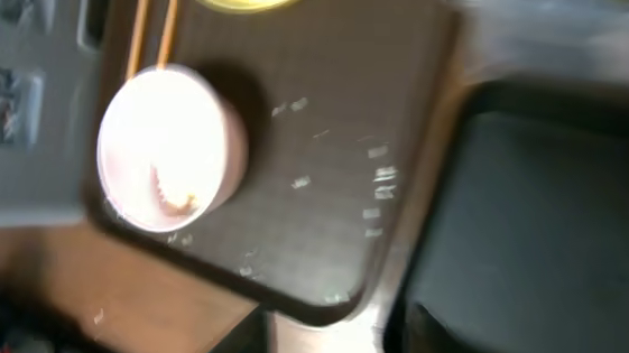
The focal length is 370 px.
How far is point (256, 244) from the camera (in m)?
0.30
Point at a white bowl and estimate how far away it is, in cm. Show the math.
Pixel: (173, 133)
Opposite edges: (103, 189), (230, 105)
Span in the image = sqrt((230 - 103)^2 + (189 - 105)^2) = 152 px
True span: about 12.7 cm
Depth = focal length * true span / span in the image = 370 * 12.7 / 152 = 30.9 cm
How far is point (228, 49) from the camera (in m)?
0.29
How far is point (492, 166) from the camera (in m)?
0.23
